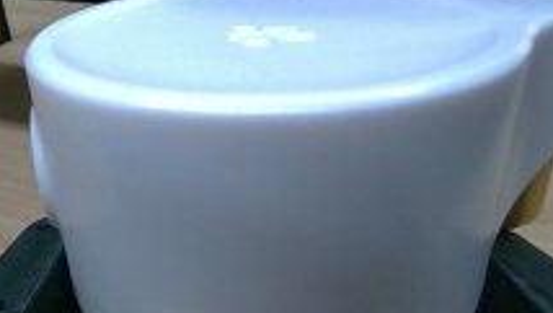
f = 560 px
Tell me the distance between the jar near (275, 249) and the spot at pixel (14, 148). Give it in cm.
=> Approximately 28.2 centimeters.
Is the jar near (275, 249) more in the foreground than the spot at pixel (1, 117)?
=> yes
what's the real distance the spot at pixel (311, 195) to the spot at pixel (1, 117)
Give it in cm.
=> Best guess: 32.5 centimeters.
Determine the distance from the spot at pixel (208, 221) to the spot at pixel (272, 254). Give it in cm.
=> The distance is about 0.7 centimeters.
